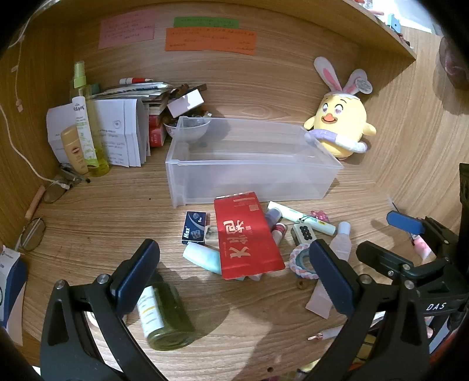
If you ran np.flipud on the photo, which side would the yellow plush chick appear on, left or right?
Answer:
Right.
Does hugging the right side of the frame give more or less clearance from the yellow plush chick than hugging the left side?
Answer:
Less.
